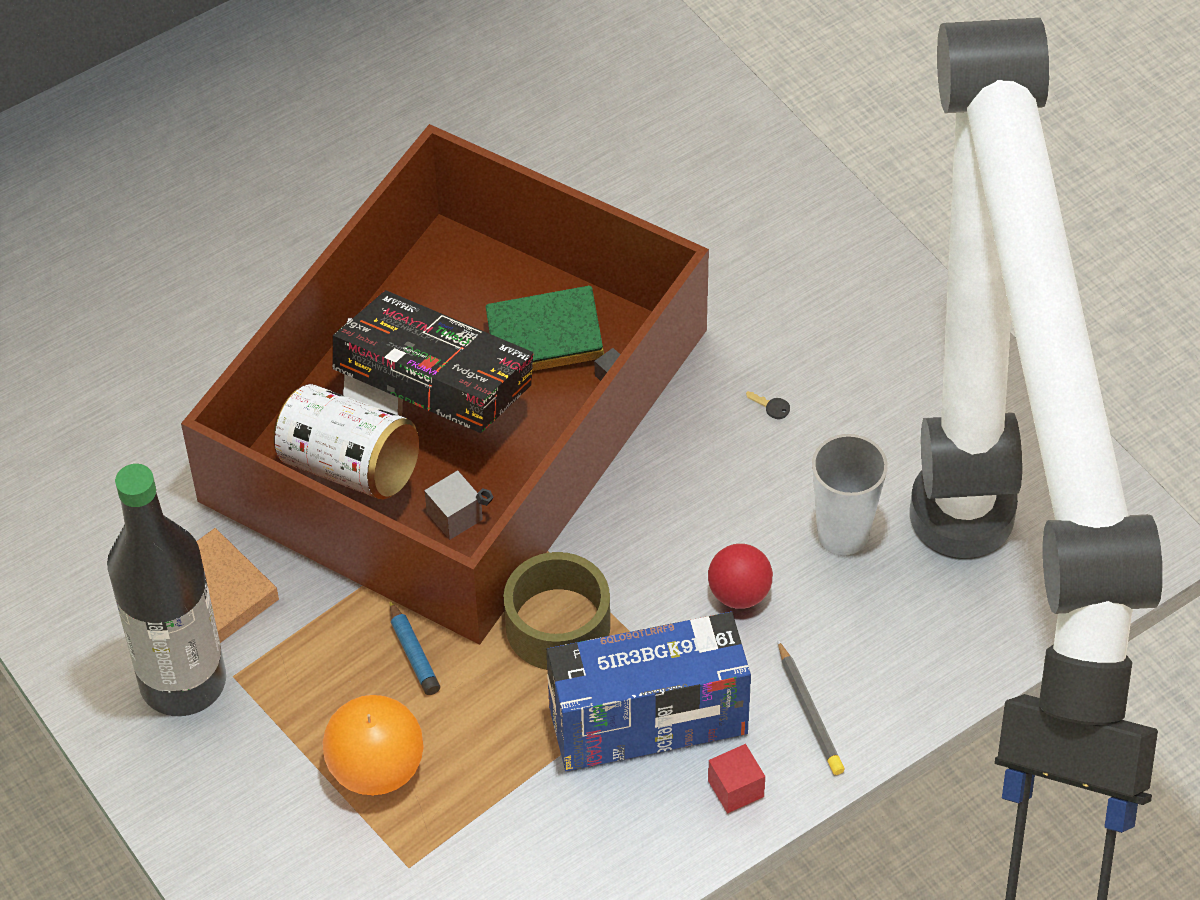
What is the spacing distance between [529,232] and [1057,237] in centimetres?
66.7

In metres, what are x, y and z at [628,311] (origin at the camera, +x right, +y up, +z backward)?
(0.027, 0.130, -2.831)

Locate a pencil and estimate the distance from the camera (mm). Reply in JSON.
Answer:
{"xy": [811, 711], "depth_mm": 2569}

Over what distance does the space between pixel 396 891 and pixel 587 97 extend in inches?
34.99

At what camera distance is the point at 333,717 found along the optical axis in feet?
8.24

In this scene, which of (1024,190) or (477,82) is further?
(477,82)

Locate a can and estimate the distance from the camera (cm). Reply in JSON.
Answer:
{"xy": [346, 441], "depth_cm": 260.3}

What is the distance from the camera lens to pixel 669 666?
2.49 metres

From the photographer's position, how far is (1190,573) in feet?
8.72

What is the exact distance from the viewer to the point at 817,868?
3324 millimetres

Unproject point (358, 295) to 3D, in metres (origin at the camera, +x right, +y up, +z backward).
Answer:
(-0.226, 0.144, -2.816)

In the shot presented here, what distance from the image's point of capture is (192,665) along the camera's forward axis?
2.53 metres

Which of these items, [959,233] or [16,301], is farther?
[16,301]

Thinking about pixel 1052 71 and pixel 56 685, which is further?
pixel 1052 71

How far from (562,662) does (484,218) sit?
0.55 metres

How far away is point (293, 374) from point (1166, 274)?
1.45 m

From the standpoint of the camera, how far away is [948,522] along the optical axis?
2650mm

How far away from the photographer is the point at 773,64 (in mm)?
4020

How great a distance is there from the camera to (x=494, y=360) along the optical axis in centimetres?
267.4
